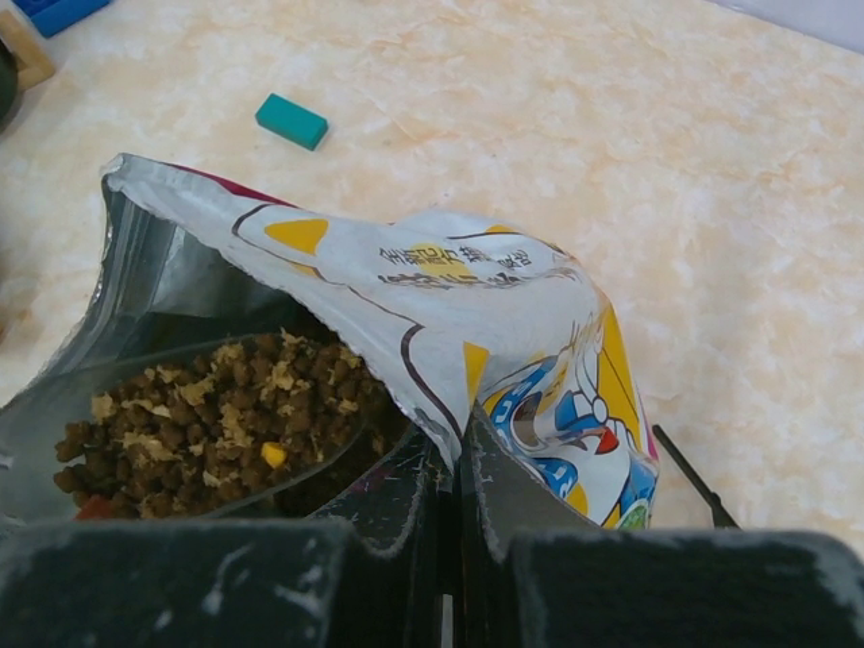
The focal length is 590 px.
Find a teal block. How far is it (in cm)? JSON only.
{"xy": [285, 118], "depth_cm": 45.2}
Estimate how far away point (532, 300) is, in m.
0.164
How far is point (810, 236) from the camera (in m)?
0.492
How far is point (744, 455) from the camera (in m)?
0.427
